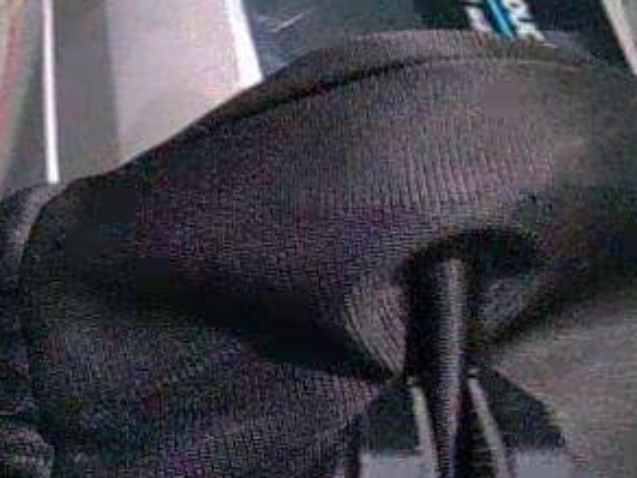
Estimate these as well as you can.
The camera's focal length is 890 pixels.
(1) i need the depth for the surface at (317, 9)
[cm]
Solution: Maybe 16.3 cm.
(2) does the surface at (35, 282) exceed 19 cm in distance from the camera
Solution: No.
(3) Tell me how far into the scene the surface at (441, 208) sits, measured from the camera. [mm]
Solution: Close to 105 mm.
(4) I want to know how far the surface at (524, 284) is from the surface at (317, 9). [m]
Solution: Around 0.075 m.
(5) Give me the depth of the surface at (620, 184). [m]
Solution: Roughly 0.121 m.
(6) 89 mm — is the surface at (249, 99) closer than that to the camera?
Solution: No.
